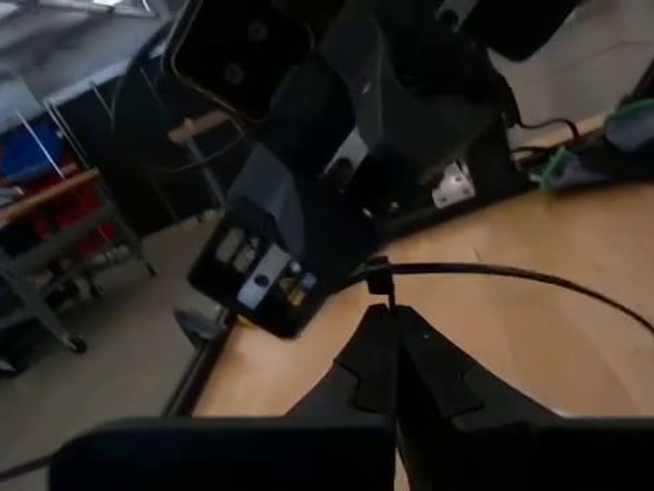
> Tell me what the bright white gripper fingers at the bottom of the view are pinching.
The gripper fingers are black, not white, and a thin black cable is at their tips.
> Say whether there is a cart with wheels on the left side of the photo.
Yes, a grey cart with wheels stands on the floor at the left.
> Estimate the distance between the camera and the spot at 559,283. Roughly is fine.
Approx. 0.3 metres
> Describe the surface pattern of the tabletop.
The tabletop has a light tan wood-grain look.
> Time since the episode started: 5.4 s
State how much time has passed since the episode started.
5.4 s have passed since the episode started.
